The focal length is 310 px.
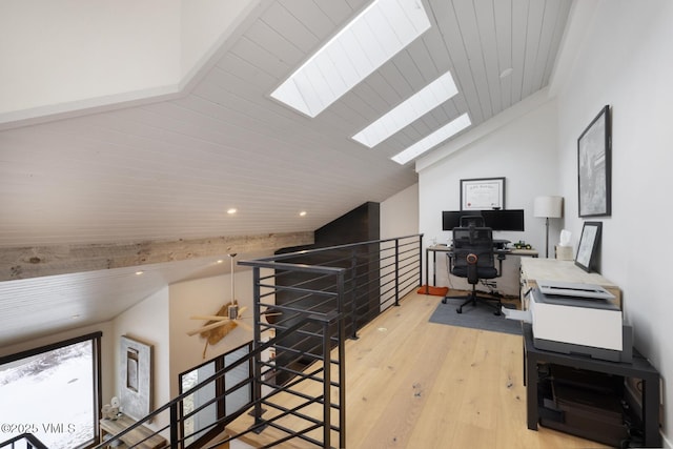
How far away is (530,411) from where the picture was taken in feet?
5.41

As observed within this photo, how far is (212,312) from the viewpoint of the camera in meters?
5.86

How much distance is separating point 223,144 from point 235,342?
4910mm

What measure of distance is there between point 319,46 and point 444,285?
406 centimetres

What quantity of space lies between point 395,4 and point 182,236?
3324 millimetres

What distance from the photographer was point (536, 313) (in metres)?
1.66

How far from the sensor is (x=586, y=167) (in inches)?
104

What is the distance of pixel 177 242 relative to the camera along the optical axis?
388cm

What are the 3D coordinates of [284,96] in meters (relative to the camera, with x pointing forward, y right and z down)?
(2.51, -0.42, -1.03)

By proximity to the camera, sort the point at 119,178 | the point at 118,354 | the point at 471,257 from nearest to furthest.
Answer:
the point at 119,178, the point at 471,257, the point at 118,354

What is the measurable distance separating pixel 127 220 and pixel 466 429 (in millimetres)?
3253

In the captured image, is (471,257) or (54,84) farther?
(471,257)

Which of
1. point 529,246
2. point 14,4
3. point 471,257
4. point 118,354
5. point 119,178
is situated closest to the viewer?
point 14,4

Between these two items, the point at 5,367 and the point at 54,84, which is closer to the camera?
the point at 54,84

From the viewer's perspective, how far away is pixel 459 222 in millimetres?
4656

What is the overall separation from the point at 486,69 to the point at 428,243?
2671 millimetres

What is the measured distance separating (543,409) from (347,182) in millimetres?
3542

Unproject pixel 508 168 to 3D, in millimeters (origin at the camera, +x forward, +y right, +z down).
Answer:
(4484, 2474, -802)

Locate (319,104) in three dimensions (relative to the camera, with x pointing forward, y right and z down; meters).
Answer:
(2.76, -0.15, -1.06)

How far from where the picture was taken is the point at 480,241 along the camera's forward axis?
140 inches

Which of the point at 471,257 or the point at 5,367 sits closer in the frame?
the point at 471,257

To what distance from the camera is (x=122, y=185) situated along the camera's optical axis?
253 cm

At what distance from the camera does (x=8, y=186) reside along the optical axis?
2.05 m
